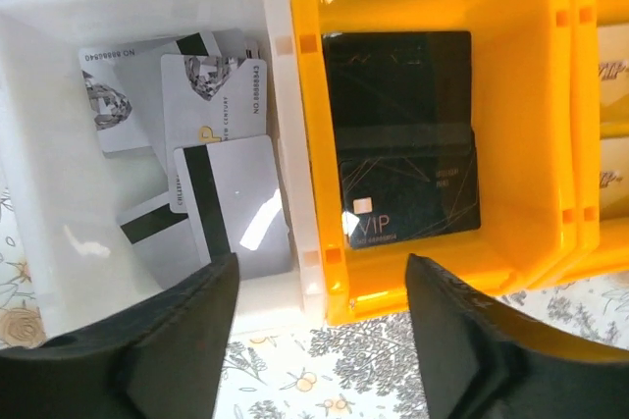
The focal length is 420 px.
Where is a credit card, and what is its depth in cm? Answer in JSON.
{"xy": [232, 193], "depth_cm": 25.1}
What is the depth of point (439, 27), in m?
0.250
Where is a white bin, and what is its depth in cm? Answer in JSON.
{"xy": [35, 16], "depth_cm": 18.1}
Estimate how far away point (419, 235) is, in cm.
27.1
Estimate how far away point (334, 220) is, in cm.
18.7
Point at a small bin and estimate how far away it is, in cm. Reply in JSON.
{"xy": [509, 7], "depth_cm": 21.1}
